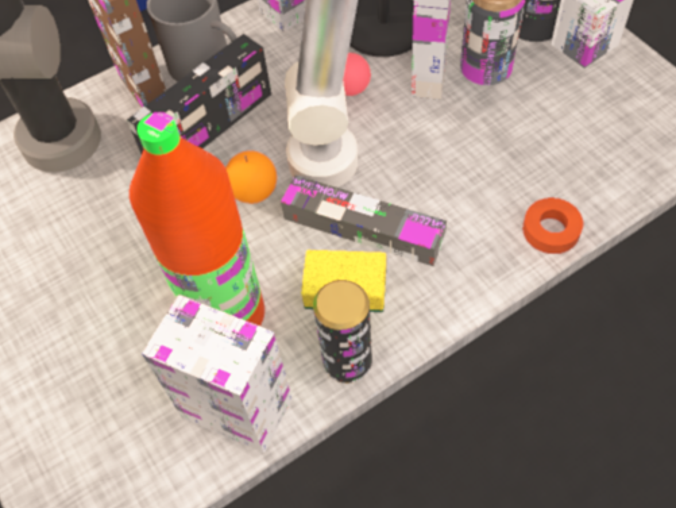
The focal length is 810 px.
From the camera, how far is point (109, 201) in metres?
0.995

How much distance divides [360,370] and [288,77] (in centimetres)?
33.9

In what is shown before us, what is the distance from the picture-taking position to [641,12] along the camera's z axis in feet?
6.942

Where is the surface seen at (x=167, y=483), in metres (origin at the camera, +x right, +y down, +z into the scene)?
(-0.170, 0.229, 0.803)

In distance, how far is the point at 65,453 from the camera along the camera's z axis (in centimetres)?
82.6

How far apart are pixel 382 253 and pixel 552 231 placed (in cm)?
20.7

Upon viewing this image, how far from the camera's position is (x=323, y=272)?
2.893ft

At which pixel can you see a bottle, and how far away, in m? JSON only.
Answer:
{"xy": [193, 222], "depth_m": 0.683}

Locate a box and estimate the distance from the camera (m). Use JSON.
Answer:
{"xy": [591, 18], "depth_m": 1.005}

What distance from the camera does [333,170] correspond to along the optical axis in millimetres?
958

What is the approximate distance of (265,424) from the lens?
0.782 metres

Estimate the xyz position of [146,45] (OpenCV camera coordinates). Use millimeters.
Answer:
(-232, -252, 985)

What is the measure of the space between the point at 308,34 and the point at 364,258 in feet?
0.801

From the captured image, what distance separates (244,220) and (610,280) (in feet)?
3.309

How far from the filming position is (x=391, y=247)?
920 millimetres

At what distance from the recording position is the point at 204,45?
1.039 m

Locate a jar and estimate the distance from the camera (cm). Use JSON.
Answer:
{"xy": [491, 26], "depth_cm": 97.1}
